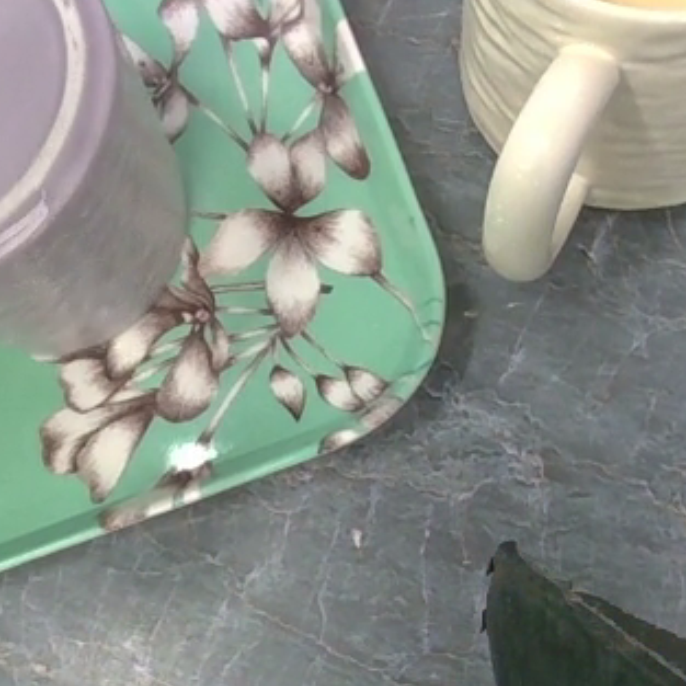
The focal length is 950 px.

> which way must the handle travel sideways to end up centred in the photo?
Left.
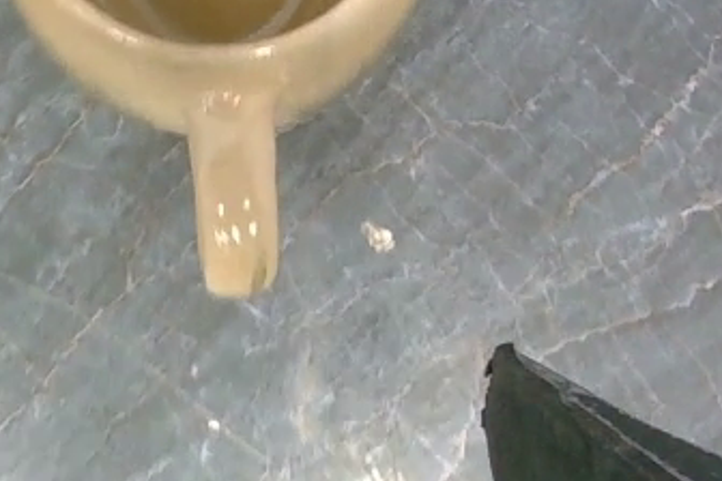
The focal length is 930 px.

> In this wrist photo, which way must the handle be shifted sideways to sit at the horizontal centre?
Right.
